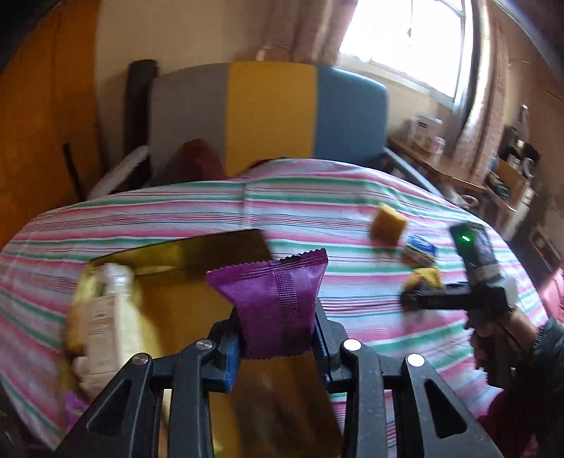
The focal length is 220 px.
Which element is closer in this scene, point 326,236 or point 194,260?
point 194,260

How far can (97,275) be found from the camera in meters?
0.222

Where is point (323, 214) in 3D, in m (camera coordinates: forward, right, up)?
(0.418, 0.090, 0.060)

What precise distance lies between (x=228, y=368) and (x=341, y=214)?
15.71 inches

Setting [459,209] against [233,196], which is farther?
[459,209]

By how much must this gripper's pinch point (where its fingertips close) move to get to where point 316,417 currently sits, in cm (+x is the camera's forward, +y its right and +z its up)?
(3.2, 3.9, -13.7)

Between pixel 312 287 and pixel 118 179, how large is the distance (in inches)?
32.74

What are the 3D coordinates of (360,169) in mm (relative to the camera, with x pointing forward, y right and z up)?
(474, 200, 183)

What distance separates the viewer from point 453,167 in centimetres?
94.0

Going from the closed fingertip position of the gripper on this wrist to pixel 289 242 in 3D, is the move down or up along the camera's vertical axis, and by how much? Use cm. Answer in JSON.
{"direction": "up", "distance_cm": 4.0}

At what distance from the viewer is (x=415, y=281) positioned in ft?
0.887

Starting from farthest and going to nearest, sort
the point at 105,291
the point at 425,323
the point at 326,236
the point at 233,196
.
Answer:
the point at 233,196 → the point at 326,236 → the point at 425,323 → the point at 105,291

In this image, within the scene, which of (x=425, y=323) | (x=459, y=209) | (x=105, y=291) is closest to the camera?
(x=105, y=291)

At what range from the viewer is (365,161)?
923 millimetres

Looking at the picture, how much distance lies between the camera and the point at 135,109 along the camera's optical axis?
73.7cm

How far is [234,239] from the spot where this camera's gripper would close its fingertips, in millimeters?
173

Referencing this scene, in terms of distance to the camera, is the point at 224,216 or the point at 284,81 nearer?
the point at 224,216

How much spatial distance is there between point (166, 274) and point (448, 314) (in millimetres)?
451

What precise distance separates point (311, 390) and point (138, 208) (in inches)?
18.28

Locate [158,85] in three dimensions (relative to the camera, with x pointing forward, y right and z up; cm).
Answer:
(67.4, -54.6, 73.3)

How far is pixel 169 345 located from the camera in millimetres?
212

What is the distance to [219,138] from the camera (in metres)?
0.831

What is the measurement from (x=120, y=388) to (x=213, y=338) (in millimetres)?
45

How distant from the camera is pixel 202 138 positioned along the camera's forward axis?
2.696ft

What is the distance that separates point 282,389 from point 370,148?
1028 millimetres

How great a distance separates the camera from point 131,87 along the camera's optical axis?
67.1 centimetres

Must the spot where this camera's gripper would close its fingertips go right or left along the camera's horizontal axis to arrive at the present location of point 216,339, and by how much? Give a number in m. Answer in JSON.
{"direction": "left", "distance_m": 0.024}
